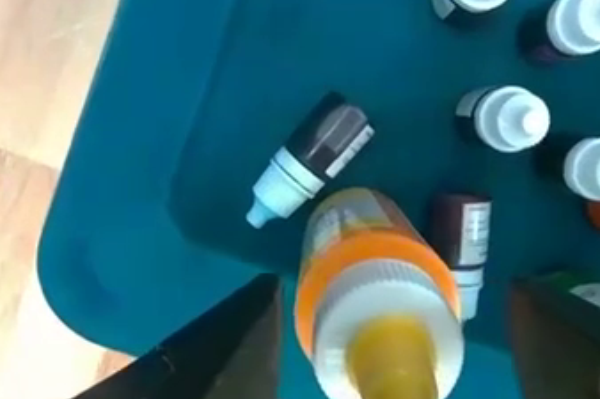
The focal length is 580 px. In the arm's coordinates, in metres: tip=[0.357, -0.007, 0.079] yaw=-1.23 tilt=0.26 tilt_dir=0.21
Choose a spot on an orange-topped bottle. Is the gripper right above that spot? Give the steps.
Orange-topped bottle: at (380, 311)
Where the gripper would land: (406, 305)
Gap right in the picture ≈ -0.006 m
Gap up in the picture ≈ 0.002 m
Picture right, in the arm's axes = (cos(yaw), sin(yaw)) = (cos(-1.23), sin(-1.23)) = (0.334, -0.942)
Picture up, in the arm's axes = (-sin(yaw), cos(yaw)) = (0.942, 0.334)
Move = gap right × picture right + gap up × picture up = -0.006 × (0.334, -0.942) + 0.002 × (0.942, 0.334) = (0.000, 0.006) m
Goal = tip + move = (0.357, -0.007) + (0.000, 0.006) = (0.357, -0.001) m
Length of the move = √(0.000² + 0.006²) = 0.006 m
Lined up (within 0.02 m)? 0.006 < 0.02, so yes
